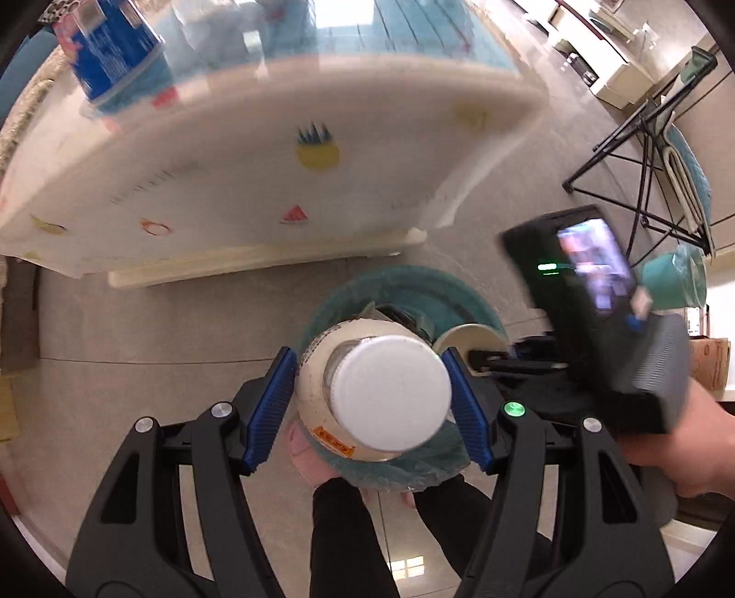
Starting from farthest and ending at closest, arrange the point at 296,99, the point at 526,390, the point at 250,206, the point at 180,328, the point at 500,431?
the point at 180,328 > the point at 250,206 > the point at 296,99 > the point at 526,390 > the point at 500,431

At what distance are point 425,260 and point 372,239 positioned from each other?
172mm

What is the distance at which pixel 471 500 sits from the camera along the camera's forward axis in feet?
1.051

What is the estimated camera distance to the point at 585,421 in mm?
62

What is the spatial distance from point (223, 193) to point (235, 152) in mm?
60

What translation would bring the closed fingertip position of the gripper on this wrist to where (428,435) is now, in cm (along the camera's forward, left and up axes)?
(-5.4, -1.9, -1.0)

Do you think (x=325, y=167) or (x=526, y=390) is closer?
(x=526, y=390)

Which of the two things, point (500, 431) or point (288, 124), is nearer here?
point (500, 431)

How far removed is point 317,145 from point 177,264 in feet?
1.308

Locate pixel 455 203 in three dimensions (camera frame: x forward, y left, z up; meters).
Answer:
(0.304, -0.098, 0.096)

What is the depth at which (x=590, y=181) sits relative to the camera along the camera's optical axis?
68.7 cm

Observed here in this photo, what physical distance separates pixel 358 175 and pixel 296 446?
507mm

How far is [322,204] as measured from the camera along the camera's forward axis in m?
0.274

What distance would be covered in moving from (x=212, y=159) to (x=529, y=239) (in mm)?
209

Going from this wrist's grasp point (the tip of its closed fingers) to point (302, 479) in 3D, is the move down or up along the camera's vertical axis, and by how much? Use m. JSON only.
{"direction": "down", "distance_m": 0.372}

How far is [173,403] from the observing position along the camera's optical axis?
19.27 inches

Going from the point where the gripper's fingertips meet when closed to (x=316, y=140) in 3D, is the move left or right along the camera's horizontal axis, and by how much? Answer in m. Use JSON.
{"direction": "left", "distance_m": 0.037}

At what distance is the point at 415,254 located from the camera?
590 millimetres

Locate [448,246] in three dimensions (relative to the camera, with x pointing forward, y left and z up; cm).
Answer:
(60.0, -17.4, 8.9)

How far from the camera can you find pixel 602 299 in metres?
0.093

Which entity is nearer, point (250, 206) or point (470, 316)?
point (250, 206)

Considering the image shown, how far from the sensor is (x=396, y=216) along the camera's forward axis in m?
0.325

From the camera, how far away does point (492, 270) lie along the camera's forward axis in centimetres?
60.0

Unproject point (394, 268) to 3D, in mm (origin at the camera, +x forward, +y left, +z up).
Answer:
(299, -27, 20)

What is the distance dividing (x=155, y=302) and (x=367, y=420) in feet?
2.197

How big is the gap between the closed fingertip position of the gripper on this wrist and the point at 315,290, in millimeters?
444

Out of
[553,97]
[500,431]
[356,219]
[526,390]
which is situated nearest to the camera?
[500,431]
